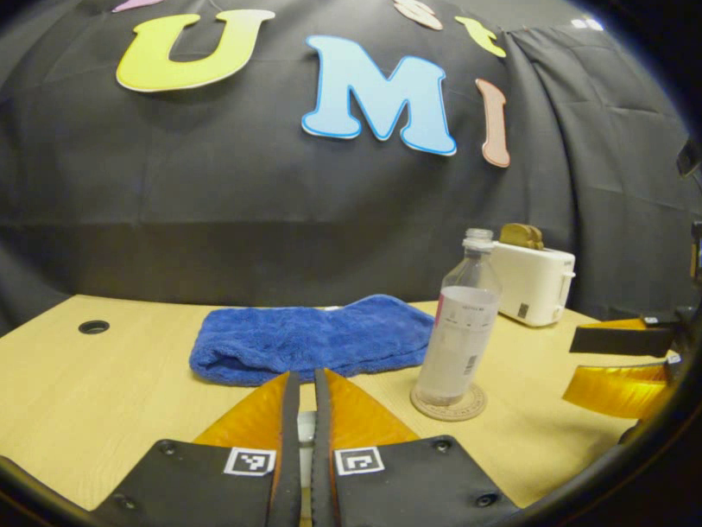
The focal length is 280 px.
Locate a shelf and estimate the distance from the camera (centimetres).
Shelf not visible
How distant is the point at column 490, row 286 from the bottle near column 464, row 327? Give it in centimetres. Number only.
4.8
